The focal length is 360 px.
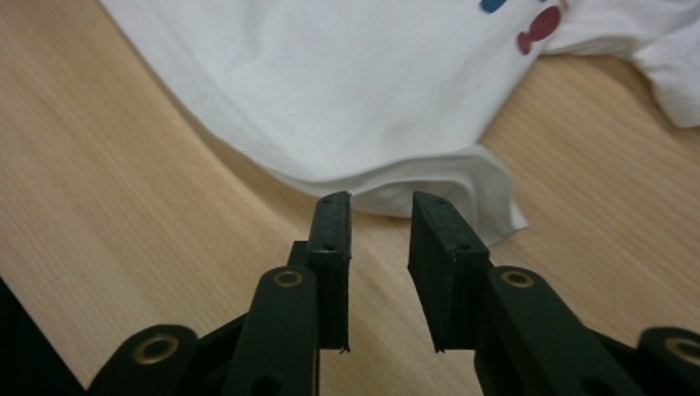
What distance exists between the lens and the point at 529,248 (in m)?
0.153

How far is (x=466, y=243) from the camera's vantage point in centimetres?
7.4

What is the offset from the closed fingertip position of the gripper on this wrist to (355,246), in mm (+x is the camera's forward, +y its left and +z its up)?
(39, 6, -14)

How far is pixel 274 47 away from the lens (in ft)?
0.579

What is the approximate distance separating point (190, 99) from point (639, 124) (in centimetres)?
21.6

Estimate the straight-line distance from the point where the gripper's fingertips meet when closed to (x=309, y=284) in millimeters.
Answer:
49

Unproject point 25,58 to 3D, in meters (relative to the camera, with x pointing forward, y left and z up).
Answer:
(0.168, 0.152, 0.065)

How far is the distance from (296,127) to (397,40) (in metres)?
0.071

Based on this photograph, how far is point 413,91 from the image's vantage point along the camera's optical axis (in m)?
0.171

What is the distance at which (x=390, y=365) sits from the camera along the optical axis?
139 mm

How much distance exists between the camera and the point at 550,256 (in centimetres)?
15.3

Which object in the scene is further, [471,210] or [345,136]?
[345,136]

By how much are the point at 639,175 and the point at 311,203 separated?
15.3 cm

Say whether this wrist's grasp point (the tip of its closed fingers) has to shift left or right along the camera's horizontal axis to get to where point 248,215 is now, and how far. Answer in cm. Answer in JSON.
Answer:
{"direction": "left", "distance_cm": 5.1}

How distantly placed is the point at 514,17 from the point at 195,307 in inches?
8.08

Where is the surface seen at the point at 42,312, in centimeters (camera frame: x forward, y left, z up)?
(13.7, 11.8, -4.4)

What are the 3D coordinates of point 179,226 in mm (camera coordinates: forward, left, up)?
(149, 71, -12)

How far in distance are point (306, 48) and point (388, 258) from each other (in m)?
0.109

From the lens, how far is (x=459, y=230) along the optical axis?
8.0 cm

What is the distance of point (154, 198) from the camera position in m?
0.152

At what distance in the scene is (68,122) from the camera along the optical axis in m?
0.160

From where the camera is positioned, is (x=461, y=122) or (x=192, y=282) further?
(x=461, y=122)

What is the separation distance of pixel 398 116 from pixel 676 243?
0.135 metres

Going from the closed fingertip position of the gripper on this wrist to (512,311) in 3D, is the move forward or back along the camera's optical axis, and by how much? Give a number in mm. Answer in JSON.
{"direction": "back", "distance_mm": 54}

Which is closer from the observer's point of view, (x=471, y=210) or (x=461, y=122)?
(x=471, y=210)
